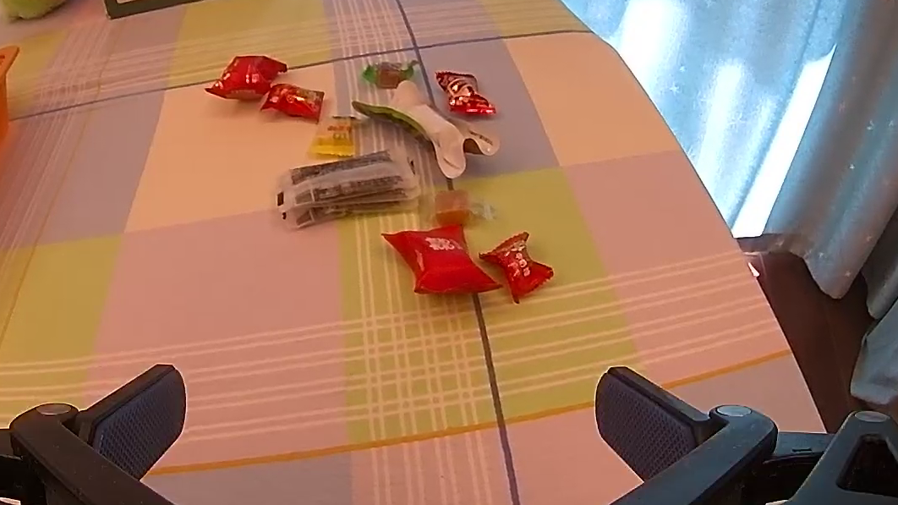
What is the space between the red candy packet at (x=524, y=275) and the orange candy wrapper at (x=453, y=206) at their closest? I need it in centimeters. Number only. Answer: 3
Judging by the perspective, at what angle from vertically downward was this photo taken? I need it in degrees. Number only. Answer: 42
